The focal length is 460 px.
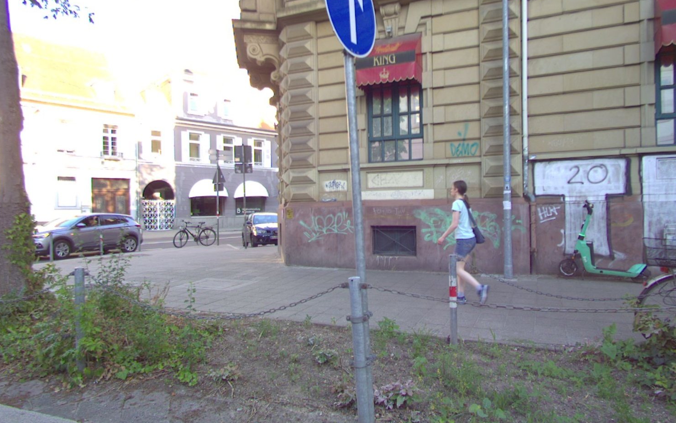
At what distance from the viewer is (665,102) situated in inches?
274

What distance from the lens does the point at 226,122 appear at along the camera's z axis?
124 feet

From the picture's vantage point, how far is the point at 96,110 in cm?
3054

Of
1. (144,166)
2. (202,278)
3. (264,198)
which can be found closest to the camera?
(202,278)

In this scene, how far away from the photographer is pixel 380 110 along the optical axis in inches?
349

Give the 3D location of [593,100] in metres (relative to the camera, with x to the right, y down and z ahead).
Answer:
(4.10, -1.73, 7.22)

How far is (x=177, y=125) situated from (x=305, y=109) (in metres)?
28.6

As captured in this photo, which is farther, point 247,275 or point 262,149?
point 262,149

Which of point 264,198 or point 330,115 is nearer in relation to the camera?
point 330,115

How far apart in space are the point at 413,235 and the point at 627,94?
4108mm

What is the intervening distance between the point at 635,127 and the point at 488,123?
2203 millimetres

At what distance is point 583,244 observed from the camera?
695 centimetres

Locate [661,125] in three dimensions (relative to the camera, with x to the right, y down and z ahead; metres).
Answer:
(5.00, -1.29, 6.94)

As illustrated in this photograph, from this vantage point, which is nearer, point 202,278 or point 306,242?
point 202,278

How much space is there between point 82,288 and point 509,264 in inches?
288

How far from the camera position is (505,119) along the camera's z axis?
7268mm

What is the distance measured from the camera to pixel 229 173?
38.1 m

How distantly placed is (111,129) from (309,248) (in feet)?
91.6

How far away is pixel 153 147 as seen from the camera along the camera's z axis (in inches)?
1545

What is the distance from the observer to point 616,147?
7.16 metres

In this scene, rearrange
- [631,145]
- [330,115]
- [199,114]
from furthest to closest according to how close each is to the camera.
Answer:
[199,114] > [330,115] > [631,145]

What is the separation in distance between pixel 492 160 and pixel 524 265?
1.80m

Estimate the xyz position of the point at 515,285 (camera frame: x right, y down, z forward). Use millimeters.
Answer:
(2642, 1073, 6735)
